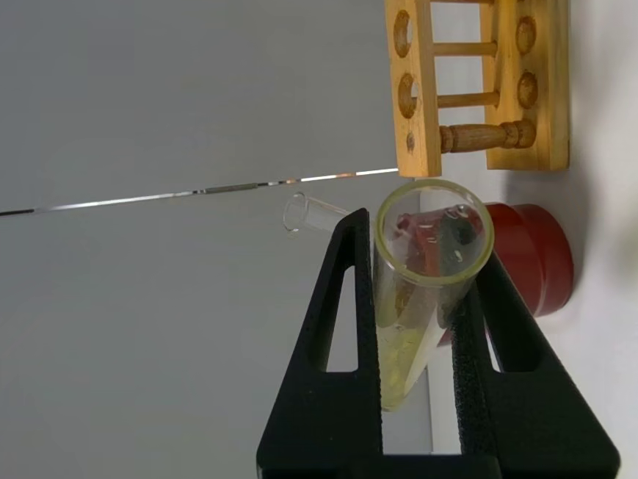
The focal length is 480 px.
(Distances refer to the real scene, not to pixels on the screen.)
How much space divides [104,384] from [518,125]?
40.1 cm

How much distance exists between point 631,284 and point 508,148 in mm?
97

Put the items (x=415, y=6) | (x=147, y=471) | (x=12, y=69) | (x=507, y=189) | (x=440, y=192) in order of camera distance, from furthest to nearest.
(x=147, y=471) → (x=12, y=69) → (x=507, y=189) → (x=415, y=6) → (x=440, y=192)

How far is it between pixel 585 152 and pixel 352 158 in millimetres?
240

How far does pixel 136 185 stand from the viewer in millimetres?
415

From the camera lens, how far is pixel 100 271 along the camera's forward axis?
42.1cm

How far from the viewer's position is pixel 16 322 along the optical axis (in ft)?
1.361

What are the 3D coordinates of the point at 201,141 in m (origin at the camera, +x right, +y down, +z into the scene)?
(-0.100, -0.084, 0.420)

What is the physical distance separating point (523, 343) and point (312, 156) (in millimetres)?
371

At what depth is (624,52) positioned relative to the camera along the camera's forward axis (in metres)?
0.205

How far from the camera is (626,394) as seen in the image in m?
0.233

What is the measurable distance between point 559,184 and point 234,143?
273 mm

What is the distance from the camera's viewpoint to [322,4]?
42.0cm

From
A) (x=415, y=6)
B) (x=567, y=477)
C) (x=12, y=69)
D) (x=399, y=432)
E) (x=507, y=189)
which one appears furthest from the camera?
(x=399, y=432)

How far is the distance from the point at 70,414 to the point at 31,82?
11.03 inches

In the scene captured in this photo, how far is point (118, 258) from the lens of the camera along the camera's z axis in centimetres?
42.3

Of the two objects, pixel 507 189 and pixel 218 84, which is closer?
pixel 507 189

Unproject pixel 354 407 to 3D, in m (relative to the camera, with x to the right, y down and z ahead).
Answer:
(0.006, 0.027, 0.076)

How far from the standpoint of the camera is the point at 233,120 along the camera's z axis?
0.422 metres

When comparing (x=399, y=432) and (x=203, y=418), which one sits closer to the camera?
(x=203, y=418)

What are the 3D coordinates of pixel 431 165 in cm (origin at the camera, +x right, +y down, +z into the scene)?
(5.6, -3.6, 23.0)

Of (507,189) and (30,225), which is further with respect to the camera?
(30,225)

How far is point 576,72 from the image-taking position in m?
0.236
